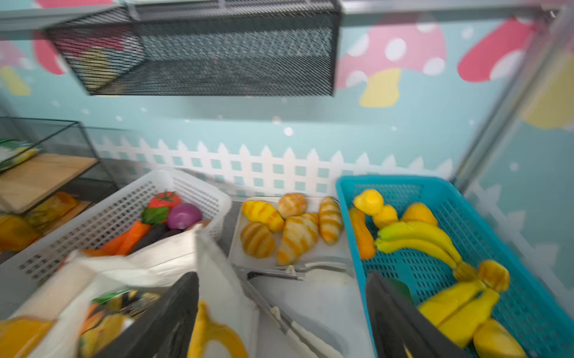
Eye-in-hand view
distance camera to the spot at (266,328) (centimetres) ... 35
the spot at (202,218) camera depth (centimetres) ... 49
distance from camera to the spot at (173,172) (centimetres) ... 52
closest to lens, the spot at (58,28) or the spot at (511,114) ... spot at (58,28)
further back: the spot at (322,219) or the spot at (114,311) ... spot at (322,219)
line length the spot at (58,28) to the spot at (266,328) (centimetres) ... 50
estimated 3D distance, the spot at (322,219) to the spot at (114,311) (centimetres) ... 39
